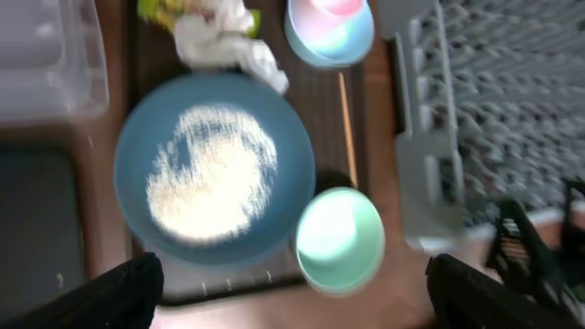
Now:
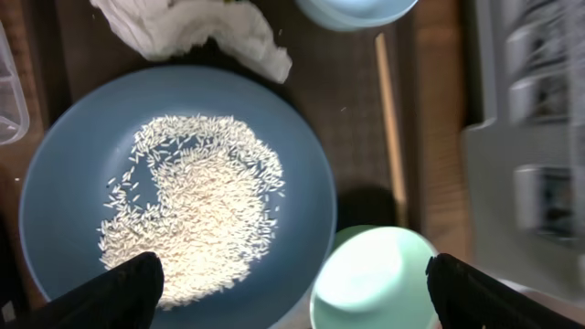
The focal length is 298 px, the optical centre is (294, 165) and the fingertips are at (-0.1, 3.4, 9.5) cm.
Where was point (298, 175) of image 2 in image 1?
[288, 155]
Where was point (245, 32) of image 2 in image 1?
[260, 60]
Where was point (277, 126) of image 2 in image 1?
[277, 120]
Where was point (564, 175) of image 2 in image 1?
[449, 160]
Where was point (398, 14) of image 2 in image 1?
[355, 58]
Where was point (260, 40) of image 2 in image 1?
[268, 65]
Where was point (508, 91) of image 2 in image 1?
[418, 109]
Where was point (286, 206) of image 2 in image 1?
[278, 177]
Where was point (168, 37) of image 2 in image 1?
[213, 57]
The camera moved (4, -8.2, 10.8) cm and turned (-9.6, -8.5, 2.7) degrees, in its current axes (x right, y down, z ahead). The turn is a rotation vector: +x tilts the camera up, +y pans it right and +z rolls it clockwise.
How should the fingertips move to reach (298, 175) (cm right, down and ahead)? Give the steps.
Match in image 1: (288, 155)
Lens distortion: small
Corrected for the turn = (288, 155) rotated by (9.6, 8.5, -2.7) degrees = (331, 103)
Disparity in y = 103 - 175 = -72 px
Pixels from centre = 103 - 165 = -62 px
Depth = (focal length · move down - pixels from centre · move ahead) / disparity = (298 · (-8.2) - (-62) · 10.8) / (-72) = (-2443.6 - (-669.6)) / (-72) = -1774 / (-72) = 24.6 cm
Right of the camera = (x - centre x) · depth / focal length = (298 - 294) · 24.6 / 298 = 0.3 cm
Down from the camera = (y - centre y) · depth / focal length = (175 - 165) · 24.6 / 298 = 0.8 cm
Offset = (right, down, depth) - fingertips = (0.3, 0.8, 24.6) - (-0.1, 3.4, 9.5) = (0.4, -2.6, 15.1) cm
Is that point where the fingertips would close? no
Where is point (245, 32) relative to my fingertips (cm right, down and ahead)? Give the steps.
Match in image 1: (260, 60)
Lens distortion: small
Corrected for the turn = (260, 60) rotated by (9.6, 8.5, -2.7) degrees = (297, 2)
Disparity in x = 297 - 245 = 52 px
Pixels from centre = 297 - 294 = 3 px
Depth = (focal length · move right - pixels from centre · move ahead) / disparity = (298 · 4 - 3 · 10.8) / 52 = (1192 - 32.4) / 52 = 1159.6 / 52 = 22.3 cm
Right of the camera = (x - centre x) · depth / focal length = (245 - 294) · 22.3 / 298 = -3.7 cm
Down from the camera = (y - centre y) · depth / focal length = (32 - 165) · 22.3 / 298 = -10.0 cm
Offset = (right, down, depth) - fingertips = (-3.7, -10.0, 22.3) - (-0.1, 3.4, 9.5) = (-3.6, -13.4, 12.8) cm
Is that point where the fingertips would close? no
